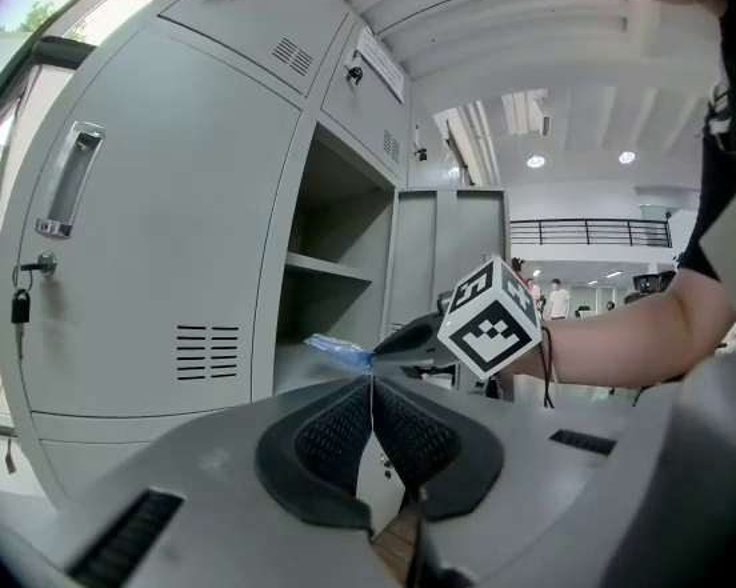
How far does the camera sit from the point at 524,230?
5383mm

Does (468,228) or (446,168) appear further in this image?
(446,168)

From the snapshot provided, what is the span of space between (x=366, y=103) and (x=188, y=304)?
49.1 centimetres

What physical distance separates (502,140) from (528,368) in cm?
648.7

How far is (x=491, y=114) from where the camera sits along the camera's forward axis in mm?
3220

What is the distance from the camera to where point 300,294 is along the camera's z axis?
0.678 meters

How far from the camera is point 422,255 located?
42.5cm

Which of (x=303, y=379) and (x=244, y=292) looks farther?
(x=303, y=379)

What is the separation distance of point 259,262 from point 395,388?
209mm

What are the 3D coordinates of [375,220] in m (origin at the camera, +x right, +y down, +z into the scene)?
(0.019, -0.189, 0.497)

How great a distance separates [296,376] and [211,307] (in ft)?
0.677

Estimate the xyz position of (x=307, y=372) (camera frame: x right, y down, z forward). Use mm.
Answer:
(-113, 149, 359)

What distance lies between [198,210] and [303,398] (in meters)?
0.209

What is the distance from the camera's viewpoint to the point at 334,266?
38.6 cm

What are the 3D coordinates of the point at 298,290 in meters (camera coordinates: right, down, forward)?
(-0.248, -0.012, 0.689)

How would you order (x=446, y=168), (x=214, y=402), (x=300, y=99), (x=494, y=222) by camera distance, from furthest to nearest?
(x=446, y=168) → (x=494, y=222) → (x=300, y=99) → (x=214, y=402)

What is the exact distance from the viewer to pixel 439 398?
75mm

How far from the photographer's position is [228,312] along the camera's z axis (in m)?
0.197

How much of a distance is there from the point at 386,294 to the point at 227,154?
0.371 m

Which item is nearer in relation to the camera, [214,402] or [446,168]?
[214,402]

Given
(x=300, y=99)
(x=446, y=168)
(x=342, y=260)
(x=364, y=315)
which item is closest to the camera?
(x=300, y=99)

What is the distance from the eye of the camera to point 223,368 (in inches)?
7.64

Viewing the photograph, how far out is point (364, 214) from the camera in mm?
522
